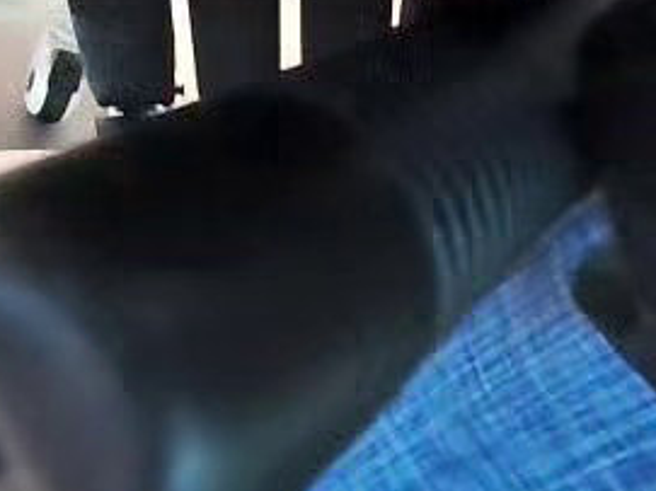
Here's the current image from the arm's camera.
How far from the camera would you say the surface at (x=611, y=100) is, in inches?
That's 2.7 in.
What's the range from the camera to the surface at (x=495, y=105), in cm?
It's about 6.7 cm away.
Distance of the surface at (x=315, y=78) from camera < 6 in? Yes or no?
yes
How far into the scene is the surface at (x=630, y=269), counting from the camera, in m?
That's 0.072 m.
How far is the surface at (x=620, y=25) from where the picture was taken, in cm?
Depth: 6.6 cm.
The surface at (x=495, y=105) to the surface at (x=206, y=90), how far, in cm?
Somewhere around 6.0 cm.
